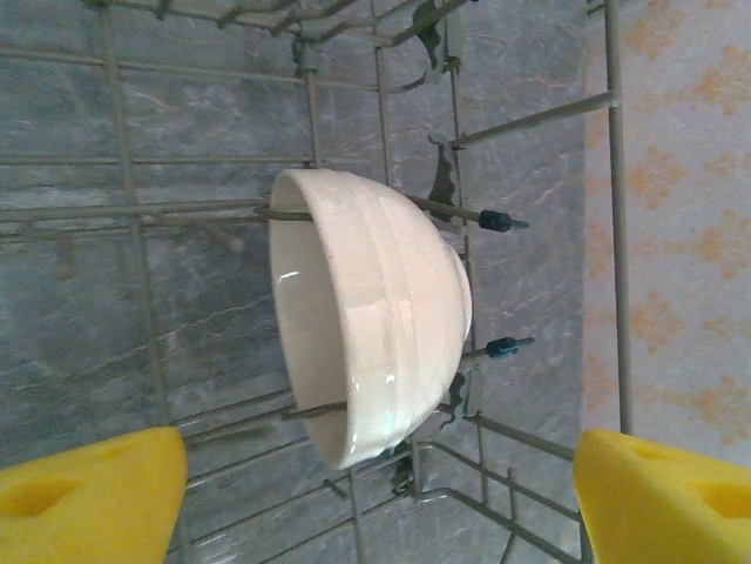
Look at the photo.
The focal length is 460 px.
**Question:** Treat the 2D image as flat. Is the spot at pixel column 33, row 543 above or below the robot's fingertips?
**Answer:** below

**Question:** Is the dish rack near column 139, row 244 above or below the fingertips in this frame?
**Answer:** above

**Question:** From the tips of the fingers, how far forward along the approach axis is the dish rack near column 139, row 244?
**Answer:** roughly 14.0 centimetres

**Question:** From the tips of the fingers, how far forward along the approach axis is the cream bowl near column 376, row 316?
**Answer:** roughly 4.8 centimetres

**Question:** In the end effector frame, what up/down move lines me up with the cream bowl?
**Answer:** 0.3 centimetres up

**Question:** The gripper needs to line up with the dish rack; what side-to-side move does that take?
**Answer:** 11.9 centimetres left

